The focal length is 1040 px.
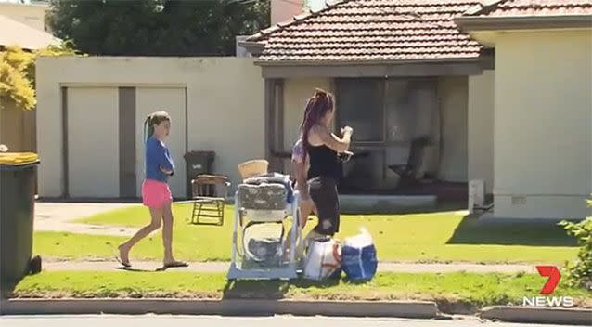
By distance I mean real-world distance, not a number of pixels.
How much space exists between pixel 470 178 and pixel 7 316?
12274 millimetres

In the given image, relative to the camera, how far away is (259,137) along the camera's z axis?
22.1 m

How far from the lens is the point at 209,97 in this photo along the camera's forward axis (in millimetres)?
22203

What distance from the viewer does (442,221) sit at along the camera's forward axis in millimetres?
16281

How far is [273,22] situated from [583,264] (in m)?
17.3

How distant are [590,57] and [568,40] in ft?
1.30

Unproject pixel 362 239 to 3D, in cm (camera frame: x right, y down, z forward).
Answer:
(67, 76, 1052)

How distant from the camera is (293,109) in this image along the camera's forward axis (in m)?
21.8

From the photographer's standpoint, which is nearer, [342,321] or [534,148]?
[342,321]

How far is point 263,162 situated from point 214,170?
11.4 meters

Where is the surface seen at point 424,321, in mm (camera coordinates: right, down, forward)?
(1146, 1411, 9281)

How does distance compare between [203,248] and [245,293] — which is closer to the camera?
[245,293]

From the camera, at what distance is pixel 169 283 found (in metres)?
10.3

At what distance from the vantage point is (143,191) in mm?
11586

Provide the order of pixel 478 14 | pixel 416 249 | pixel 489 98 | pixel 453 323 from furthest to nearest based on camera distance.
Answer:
pixel 489 98, pixel 478 14, pixel 416 249, pixel 453 323

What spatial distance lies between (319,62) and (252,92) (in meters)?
2.28

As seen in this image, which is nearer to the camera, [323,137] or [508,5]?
[323,137]

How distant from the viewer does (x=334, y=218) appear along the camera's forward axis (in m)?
10.8

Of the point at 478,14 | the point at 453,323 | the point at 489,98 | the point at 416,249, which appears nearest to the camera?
the point at 453,323

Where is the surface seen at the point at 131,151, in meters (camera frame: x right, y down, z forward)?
(-3.57, -0.25, 22.58)

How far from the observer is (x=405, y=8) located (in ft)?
72.8

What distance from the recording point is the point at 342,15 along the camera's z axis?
72.7ft

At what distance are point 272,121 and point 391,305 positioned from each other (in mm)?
12021
